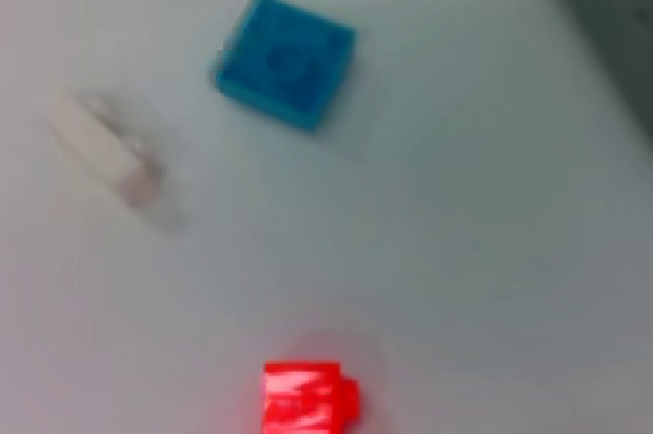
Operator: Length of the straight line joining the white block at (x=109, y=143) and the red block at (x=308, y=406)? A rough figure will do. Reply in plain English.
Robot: Estimated: 9cm.
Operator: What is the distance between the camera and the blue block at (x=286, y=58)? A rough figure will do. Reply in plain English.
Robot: That's 23cm.
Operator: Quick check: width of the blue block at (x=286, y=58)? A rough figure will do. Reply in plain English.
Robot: Around 3cm, I'd say.
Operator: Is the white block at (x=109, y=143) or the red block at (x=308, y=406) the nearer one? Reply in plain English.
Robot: The red block is closer.
